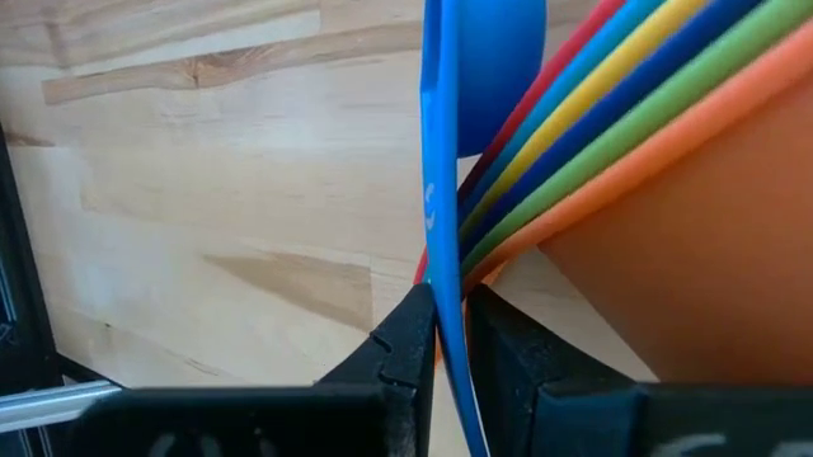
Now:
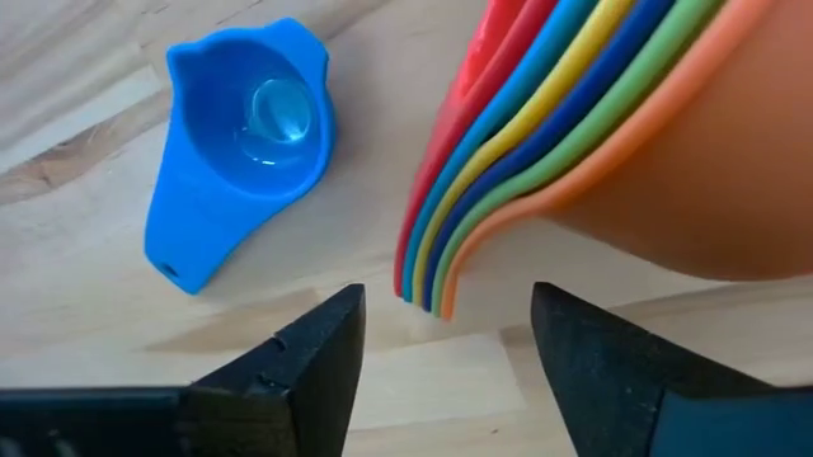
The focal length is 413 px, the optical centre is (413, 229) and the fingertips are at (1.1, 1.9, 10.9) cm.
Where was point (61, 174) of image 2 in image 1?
[208, 78]
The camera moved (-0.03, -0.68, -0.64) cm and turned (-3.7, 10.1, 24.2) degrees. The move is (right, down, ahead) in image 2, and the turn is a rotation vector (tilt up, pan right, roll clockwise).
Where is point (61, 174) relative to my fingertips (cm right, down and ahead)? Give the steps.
Same point in image 1: (208, 78)
Lens distortion: small
Corrected for the turn = (208, 78) rotated by (3.7, -10.1, -24.2) degrees = (44, 156)
Parallax in y = 156 − 174 = -18 px
Pixels from centre = 156 − 229 = -73 px
Depth = (focal length × move down − pixels from centre × move ahead) / parallax = (413 × (-0.68) − (-73) × (-0.64)) / (-18) = (-280.84 − 46.72) / (-18) = -327.56 / (-18) = 18.2 cm
Right of the camera ≈ -15.8 cm
Down from the camera ≈ -2.5 cm
From the fingertips = (right, down, depth) − fingertips = (-15.8, -2.5, 18.2) − (1.1, 1.9, 10.9) = (-16.9, -4.4, 7.3) cm
Between the fingers? no
